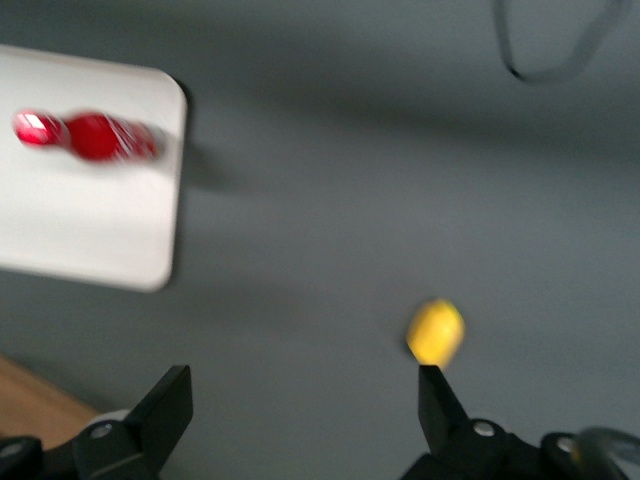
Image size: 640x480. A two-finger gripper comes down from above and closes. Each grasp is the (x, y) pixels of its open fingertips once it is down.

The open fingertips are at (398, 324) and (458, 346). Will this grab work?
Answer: Yes

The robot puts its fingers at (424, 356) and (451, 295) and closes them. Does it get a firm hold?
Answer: Yes

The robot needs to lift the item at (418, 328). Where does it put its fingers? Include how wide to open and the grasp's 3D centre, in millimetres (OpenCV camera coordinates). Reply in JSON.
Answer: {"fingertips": [[404, 322], [460, 334]], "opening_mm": 77, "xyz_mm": [141, 115, 505]}

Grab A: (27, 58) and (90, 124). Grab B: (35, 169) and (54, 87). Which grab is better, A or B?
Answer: B

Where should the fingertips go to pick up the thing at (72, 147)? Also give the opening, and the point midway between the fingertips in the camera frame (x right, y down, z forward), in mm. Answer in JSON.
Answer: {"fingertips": [[32, 166], [88, 104]], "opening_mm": 75, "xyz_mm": [-229, -91, 331]}

